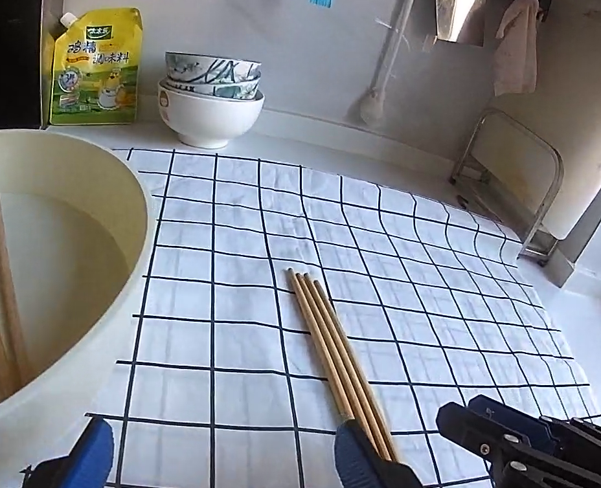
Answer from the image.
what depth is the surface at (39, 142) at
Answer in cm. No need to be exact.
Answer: 26 centimeters
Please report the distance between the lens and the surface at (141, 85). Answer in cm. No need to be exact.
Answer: 51 centimeters
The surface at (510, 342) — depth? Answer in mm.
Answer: 349 millimeters
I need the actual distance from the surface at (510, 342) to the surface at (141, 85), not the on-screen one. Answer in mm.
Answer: 560 millimeters
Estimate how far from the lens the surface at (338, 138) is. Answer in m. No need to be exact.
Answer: 0.62 meters
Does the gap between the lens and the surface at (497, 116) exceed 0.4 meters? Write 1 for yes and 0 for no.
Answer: 1
